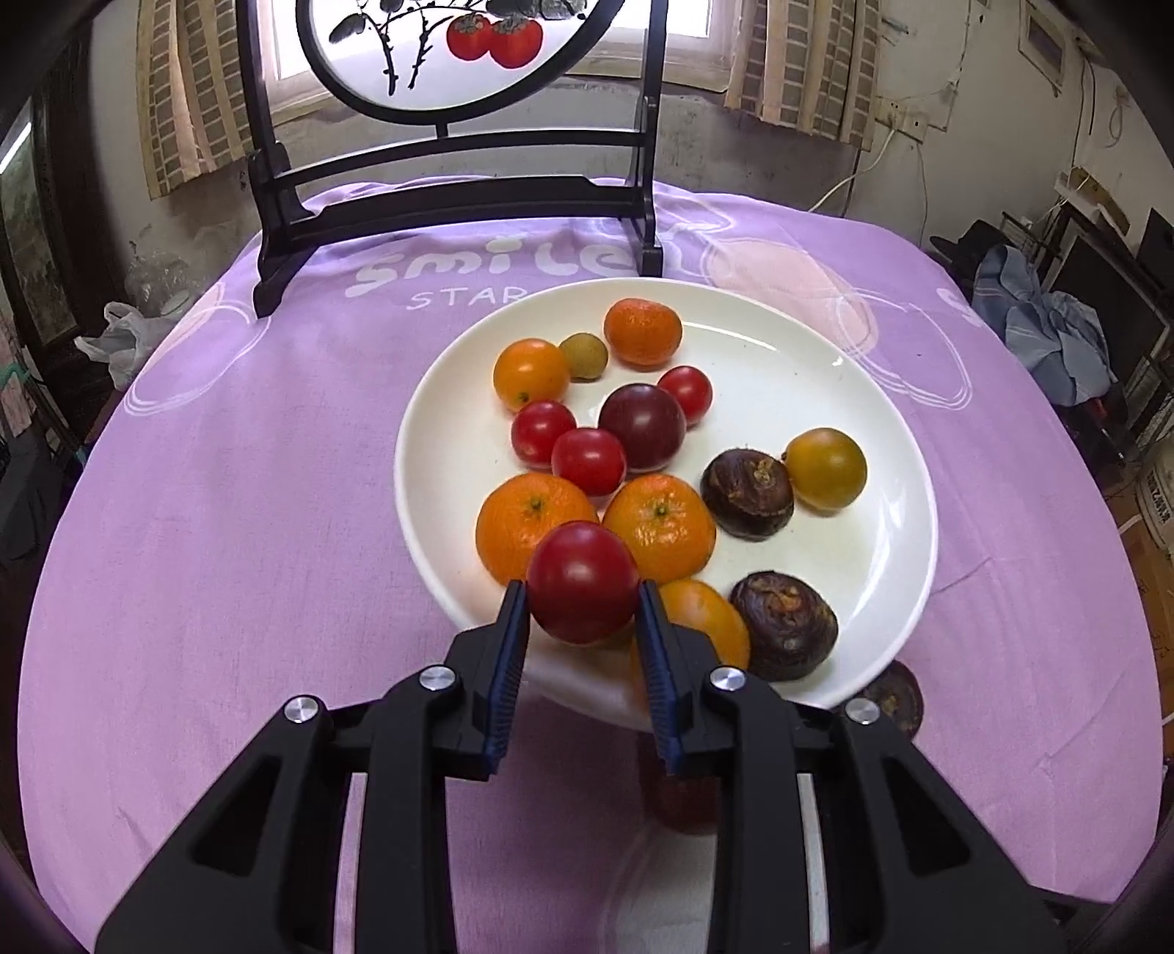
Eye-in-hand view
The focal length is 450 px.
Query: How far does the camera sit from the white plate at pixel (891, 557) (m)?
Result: 0.171 meters
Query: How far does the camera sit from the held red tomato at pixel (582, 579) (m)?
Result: 0.105 meters
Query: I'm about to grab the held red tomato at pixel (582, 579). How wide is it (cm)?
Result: 2.8 centimeters
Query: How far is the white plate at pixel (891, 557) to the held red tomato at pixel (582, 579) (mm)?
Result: 158 millimeters
